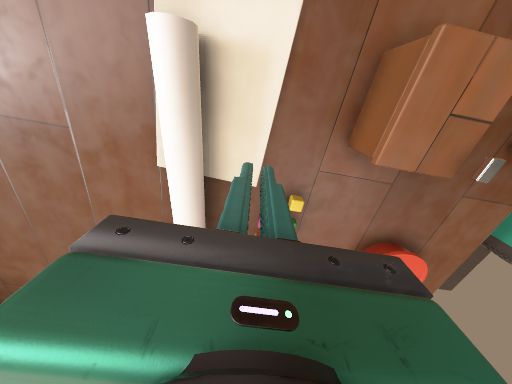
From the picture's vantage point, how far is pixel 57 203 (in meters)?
0.37

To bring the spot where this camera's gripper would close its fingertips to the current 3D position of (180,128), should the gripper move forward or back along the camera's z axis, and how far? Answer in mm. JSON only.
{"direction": "forward", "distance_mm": 35}

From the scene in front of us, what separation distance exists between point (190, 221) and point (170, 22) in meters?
0.26

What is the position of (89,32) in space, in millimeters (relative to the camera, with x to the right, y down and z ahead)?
(-221, -211, 244)

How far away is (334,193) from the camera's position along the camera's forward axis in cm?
34.7

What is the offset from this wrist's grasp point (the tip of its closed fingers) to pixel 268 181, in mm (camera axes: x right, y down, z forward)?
(10, 11, -43)

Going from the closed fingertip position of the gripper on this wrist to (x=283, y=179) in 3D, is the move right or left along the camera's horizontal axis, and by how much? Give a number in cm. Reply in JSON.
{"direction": "right", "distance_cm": 4.9}

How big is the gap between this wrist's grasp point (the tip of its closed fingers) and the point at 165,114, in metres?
0.14

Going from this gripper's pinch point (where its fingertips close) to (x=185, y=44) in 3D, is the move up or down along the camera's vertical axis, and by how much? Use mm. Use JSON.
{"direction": "up", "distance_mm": 145}

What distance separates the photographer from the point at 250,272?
6.3 cm

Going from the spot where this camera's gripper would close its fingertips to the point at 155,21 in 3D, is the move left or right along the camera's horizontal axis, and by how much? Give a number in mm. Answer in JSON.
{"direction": "left", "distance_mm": 105}

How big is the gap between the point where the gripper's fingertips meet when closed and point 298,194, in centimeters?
16.4

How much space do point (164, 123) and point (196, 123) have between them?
40 mm

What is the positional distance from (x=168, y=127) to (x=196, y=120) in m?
0.04

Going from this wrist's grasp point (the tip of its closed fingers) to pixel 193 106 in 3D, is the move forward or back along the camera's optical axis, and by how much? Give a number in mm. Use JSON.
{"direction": "forward", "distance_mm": 33}

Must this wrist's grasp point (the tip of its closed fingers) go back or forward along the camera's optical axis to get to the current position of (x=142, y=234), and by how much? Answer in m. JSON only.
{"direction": "back", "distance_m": 0.138}

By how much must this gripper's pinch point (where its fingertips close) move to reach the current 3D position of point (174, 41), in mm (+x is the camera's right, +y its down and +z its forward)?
(-89, -144, -7)

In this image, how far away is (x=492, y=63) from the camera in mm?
177

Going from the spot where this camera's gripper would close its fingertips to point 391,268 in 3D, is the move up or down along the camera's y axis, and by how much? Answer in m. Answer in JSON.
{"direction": "down", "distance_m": 0.052}

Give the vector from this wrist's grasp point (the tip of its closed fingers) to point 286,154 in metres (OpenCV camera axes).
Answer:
(0.051, -0.044, 0.107)
